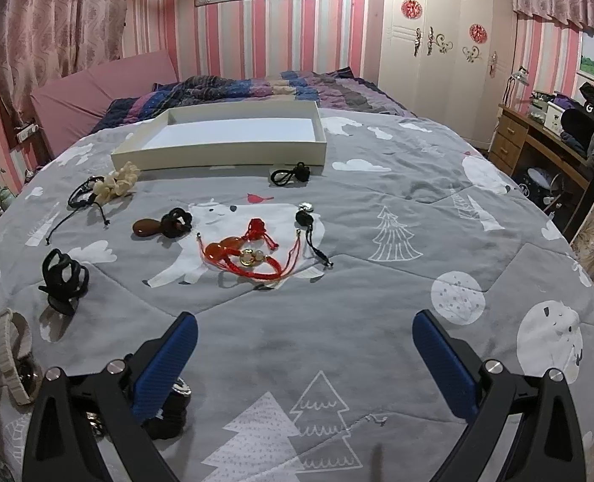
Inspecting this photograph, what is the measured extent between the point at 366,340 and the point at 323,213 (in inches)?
5.46

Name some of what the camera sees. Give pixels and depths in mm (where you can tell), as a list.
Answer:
- black braided bracelet (83, 195)
- folded striped quilt (261, 85)
- small black knotted cord (290, 176)
- wardrobe (443, 42): 1623 mm
- brown stone pendant (147, 227): 232 mm
- shallow white box (218, 144): 311 mm

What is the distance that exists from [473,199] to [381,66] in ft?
7.439

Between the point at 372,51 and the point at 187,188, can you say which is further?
the point at 372,51

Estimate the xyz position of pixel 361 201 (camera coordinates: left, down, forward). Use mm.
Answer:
(-70, -43, 279)

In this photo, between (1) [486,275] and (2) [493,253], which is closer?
(1) [486,275]

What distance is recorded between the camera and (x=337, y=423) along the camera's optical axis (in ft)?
0.399

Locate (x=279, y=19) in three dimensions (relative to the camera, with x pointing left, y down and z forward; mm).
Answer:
(200, -2341, 2013)

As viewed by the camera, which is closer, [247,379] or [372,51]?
[247,379]

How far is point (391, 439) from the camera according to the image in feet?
0.364

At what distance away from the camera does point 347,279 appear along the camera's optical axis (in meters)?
0.202

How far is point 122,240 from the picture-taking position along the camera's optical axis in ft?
0.745

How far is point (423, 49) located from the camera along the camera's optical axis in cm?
171.1

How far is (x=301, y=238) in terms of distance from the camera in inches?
9.26

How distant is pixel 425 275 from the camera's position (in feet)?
0.668

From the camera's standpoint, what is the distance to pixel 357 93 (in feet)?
5.108

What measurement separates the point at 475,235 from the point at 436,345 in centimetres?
22.1

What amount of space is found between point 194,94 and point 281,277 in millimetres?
1886
